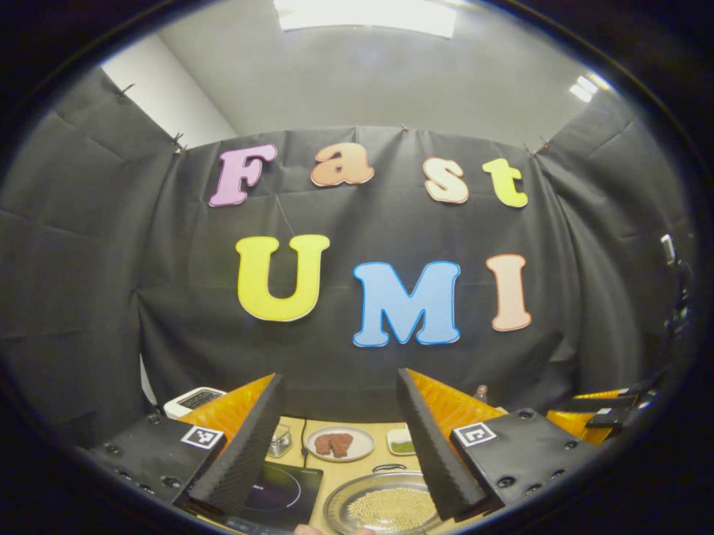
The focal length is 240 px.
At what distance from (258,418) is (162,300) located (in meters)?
0.92

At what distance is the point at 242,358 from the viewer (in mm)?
686

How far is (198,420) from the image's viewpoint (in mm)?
67

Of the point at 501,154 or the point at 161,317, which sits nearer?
the point at 161,317

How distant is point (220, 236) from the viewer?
0.76 m

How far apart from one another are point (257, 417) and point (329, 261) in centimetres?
68.2

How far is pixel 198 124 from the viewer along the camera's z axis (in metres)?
1.29

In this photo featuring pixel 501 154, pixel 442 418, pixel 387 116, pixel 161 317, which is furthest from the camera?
pixel 387 116

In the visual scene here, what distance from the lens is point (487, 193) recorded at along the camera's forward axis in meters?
0.80

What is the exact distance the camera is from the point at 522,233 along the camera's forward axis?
761mm

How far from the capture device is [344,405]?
680mm

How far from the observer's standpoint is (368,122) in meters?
1.92

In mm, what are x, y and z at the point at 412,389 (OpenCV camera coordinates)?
(34, 80, 116)

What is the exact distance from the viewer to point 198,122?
127.7cm

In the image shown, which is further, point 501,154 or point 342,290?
point 501,154

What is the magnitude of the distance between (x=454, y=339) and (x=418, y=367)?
0.16 metres

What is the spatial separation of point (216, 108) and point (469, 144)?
2279 millimetres

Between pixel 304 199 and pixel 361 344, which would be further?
pixel 304 199

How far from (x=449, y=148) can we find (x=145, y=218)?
1360mm

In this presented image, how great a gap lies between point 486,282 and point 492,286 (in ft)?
0.10

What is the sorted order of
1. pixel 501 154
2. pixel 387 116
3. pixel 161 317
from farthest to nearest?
pixel 387 116
pixel 501 154
pixel 161 317

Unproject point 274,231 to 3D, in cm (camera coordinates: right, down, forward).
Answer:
(-28.3, -14.4, 77.3)

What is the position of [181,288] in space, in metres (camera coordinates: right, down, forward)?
(-0.648, 0.089, 0.694)
